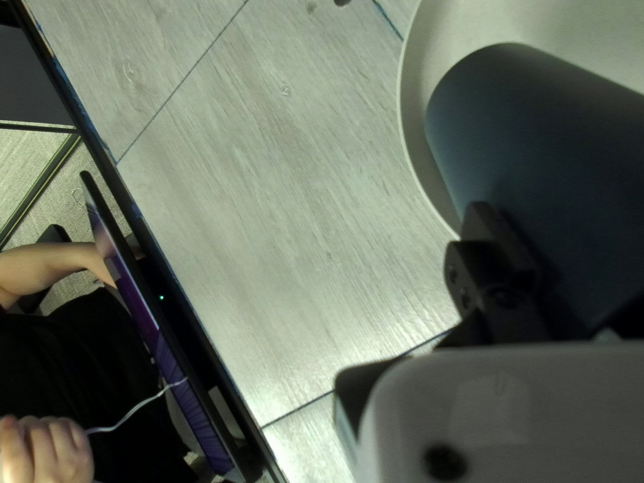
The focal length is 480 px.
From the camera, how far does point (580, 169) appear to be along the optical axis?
0.108 meters

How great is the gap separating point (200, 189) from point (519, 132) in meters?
0.347

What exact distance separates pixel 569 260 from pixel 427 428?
5.3 centimetres

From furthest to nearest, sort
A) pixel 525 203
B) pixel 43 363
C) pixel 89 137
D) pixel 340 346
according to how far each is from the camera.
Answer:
pixel 43 363, pixel 89 137, pixel 340 346, pixel 525 203

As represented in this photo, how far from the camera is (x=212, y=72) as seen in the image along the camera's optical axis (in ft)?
1.336

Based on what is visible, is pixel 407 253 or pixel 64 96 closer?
pixel 407 253

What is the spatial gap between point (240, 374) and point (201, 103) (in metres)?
0.249

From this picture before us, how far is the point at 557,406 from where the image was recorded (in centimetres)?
7.5

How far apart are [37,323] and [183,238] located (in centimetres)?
56.1

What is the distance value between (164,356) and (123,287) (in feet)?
0.289

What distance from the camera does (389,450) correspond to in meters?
0.071

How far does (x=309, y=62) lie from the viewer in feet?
1.188

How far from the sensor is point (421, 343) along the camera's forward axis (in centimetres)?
11.3

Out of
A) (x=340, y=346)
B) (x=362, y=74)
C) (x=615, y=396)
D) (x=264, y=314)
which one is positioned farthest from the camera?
(x=264, y=314)

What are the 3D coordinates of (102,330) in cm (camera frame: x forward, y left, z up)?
(86.3, 39.9, -16.2)

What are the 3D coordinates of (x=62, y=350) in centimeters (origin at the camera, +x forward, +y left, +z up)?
(80.7, 44.2, -18.6)

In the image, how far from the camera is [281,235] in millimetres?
400

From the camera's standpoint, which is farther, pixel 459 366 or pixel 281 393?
pixel 281 393

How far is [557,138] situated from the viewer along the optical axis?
11.8cm

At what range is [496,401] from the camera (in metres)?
0.076

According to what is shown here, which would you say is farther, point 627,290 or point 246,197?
point 246,197

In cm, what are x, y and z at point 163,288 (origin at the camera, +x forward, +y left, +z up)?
(47.9, 16.0, -4.7)

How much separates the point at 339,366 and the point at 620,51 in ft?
0.932
